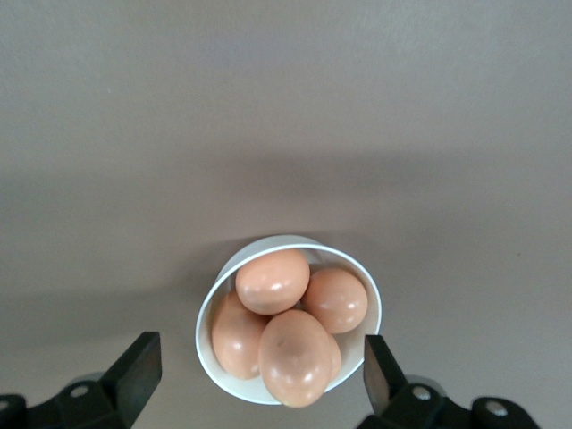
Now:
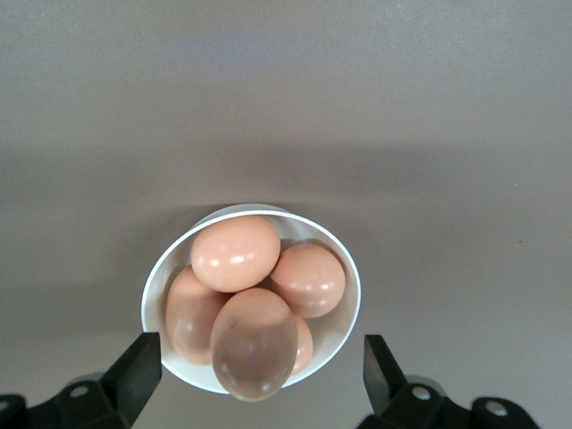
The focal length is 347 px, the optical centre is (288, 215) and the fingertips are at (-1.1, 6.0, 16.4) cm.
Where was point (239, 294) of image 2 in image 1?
[278, 316]
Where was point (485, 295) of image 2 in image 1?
[490, 302]
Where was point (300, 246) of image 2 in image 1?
[327, 270]
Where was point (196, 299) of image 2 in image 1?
[241, 323]
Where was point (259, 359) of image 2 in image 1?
[303, 372]
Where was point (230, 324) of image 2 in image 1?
[276, 343]
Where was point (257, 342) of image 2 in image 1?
[300, 357]
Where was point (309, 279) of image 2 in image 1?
[337, 300]
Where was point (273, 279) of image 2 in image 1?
[306, 300]
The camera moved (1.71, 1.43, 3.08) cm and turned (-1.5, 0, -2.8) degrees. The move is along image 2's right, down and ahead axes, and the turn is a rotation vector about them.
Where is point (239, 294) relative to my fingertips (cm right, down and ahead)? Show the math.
In image 1: (278, 316)
Lens distortion: small
With the camera's turn undone = (278, 316) rotated by (1.5, 0, 2.8) degrees = (273, 306)
Shift in x = 273 - 239 = 34 px
Pixels from centre = 273 - 288 = -15 px
Depth = (focal length * move right - pixels from centre * move ahead) / shift = (347 * 1.71 - (-15) * 3.08) / 34 = (593.37 - (-46.2)) / 34 = 639.57 / 34 = 18.8 cm
Right of the camera = (x - centre x) * depth / focal length = (239 - 288) * 18.8 / 347 = -2.7 cm
Down from the camera = (y - centre y) * depth / focal length = (294 - 215) * 18.8 / 347 = 4.3 cm
Offset = (right, down, depth) - fingertips = (-2.7, 4.3, 18.8) - (-1.1, 6.0, 16.4) = (-1.6, -1.7, 2.4) cm
Between the fingers? no
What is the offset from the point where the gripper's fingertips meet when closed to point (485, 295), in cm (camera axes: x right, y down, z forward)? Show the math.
In image 1: (490, 302)
Lens distortion: small
With the camera's turn undone = (490, 302) rotated by (1.5, 0, 2.8) degrees = (484, 302)
Shift in y = 302 - 295 = 7 px, too small to triangulate
Estimated depth: about 27.5 cm
Right of the camera: about 15.8 cm
Down from the camera: about 6.4 cm
Offset = (right, down, depth) - fingertips = (15.8, 6.4, 27.5) - (-1.1, 6.0, 16.4) = (16.9, 0.4, 11.1) cm
Between the fingers? no
